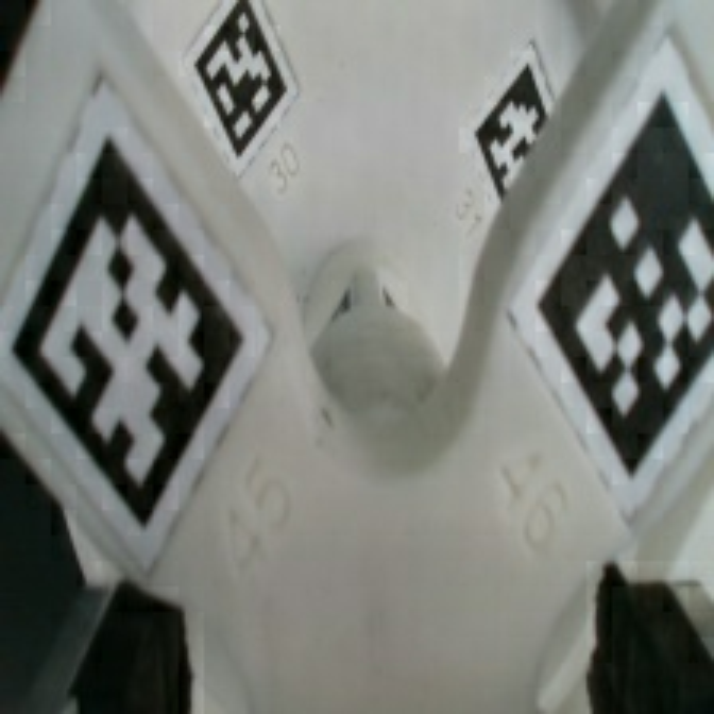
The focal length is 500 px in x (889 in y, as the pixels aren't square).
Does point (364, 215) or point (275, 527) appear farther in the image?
point (364, 215)

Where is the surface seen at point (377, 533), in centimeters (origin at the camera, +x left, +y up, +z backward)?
(-0.2, -1.3, -6.2)

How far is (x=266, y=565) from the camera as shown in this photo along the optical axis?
62 mm

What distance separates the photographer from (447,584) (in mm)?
63

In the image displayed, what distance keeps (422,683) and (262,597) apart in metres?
0.022

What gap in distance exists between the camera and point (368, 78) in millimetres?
159

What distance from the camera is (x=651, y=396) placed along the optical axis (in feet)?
0.207

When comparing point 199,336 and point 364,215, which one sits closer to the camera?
point 199,336

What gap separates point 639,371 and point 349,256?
9.5 centimetres

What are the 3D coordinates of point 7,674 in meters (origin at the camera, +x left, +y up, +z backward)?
(0.135, -0.069, -0.191)

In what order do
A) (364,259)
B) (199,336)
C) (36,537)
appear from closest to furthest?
(199,336)
(364,259)
(36,537)

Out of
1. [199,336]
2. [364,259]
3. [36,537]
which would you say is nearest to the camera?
[199,336]

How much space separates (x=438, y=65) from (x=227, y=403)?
0.398ft

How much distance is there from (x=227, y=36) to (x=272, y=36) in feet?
0.044

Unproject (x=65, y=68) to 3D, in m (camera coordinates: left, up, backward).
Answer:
(0.030, 0.016, -0.051)

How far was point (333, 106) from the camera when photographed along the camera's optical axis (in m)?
0.159

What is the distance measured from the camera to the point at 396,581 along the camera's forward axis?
6.3cm

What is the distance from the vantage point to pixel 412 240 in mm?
150

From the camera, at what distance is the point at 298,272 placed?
0.160 meters

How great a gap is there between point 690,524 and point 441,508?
13.8 cm

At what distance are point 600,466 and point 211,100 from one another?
0.133 m

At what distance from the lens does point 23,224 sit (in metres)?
0.053

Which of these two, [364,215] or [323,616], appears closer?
[323,616]
